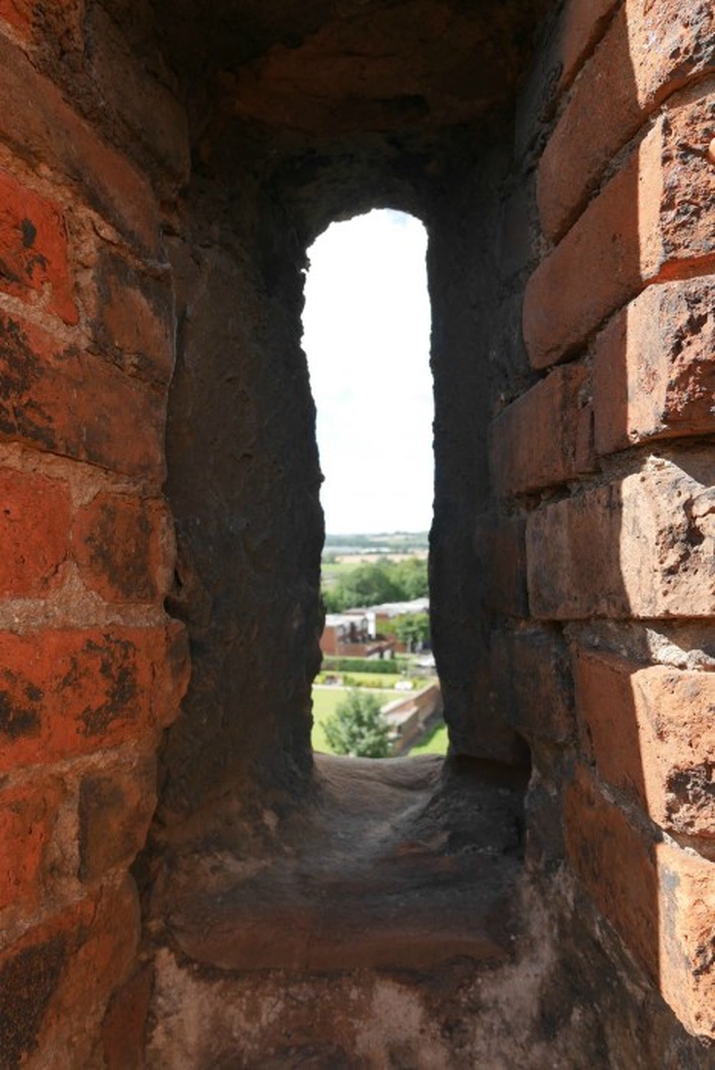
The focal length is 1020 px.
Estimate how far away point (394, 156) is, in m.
0.84
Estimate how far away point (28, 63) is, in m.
0.70
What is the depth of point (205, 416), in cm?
78.7
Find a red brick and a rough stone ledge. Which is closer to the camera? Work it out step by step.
Red brick: pixel (614, 867), depth ~ 70.6 cm
Rough stone ledge: pixel (356, 872), depth ~ 78.6 cm
Depths: 70.6 < 78.6
Closer: red brick
